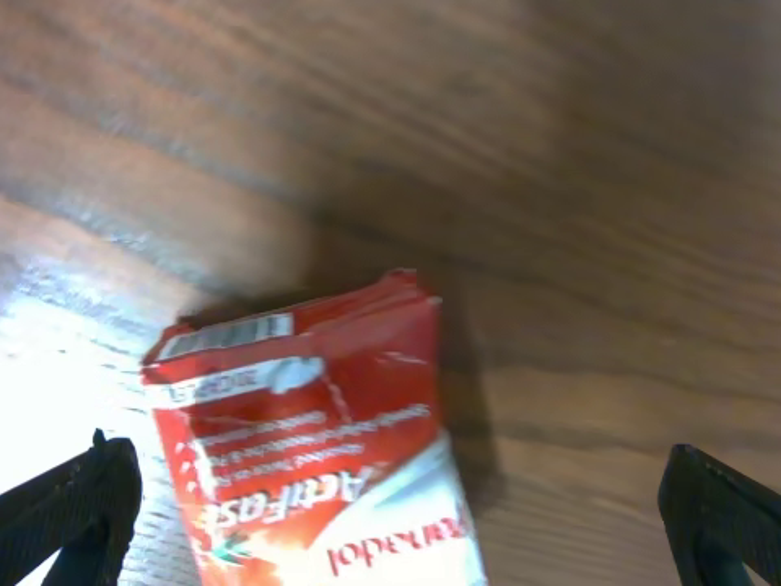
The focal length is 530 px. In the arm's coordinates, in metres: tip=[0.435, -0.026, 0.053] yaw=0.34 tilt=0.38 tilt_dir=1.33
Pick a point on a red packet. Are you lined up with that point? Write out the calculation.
Red packet: at (322, 440)
Spot straight below the gripper: (373, 429)
Offset right in the image ≈ -0.011 m
Offset up in the image ≈ -0.002 m
Image right, in the arm's axes = (cos(yaw), sin(yaw)) = (cos(0.34), sin(0.34)) = (0.943, 0.333)
Image up, in the arm's axes = (-sin(yaw), cos(yaw)) = (-0.333, 0.943)
Move = offset right · image right + offset up · image up = -0.011 · (0.943, 0.333) + (-0.002) · (-0.333, 0.943) = (-0.010, -0.006) m
Target = tip + move = (0.435, -0.026) + (-0.010, -0.006) = (0.425, -0.032) m
Length of the move = √((-0.010)² + (-0.006)²) = 0.012 m
Lined up (within 0.02 m)? 0.012 < 0.02, so yes
